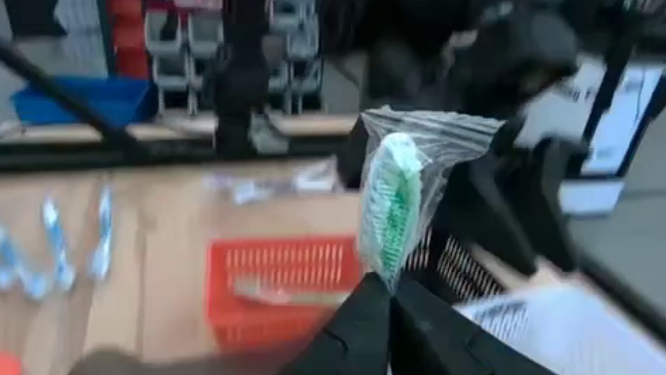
Looking through the camera, pixel [465, 164] is about 24.8 cm away.
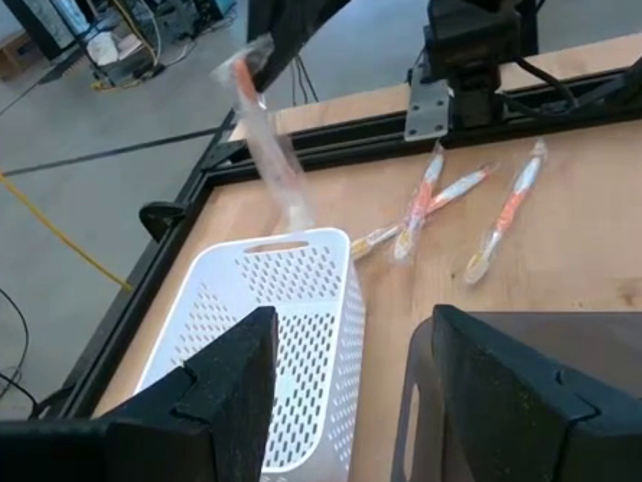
Looking through the camera, the wrapped pink toothbrush at [264, 126] is about 21.9 cm away.
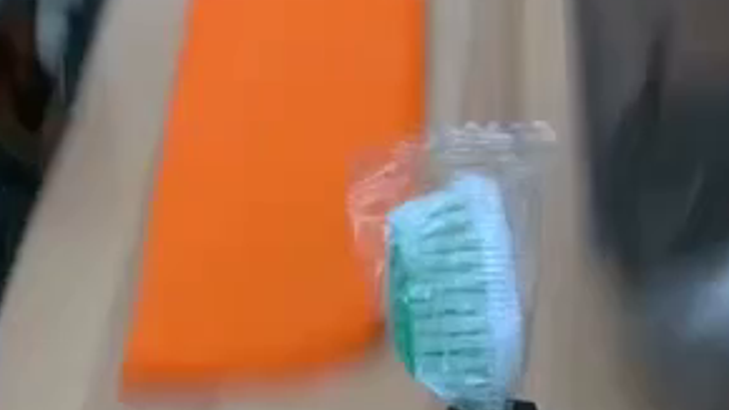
Looking through the camera, pixel [312, 242] is about 26.6 cm away.
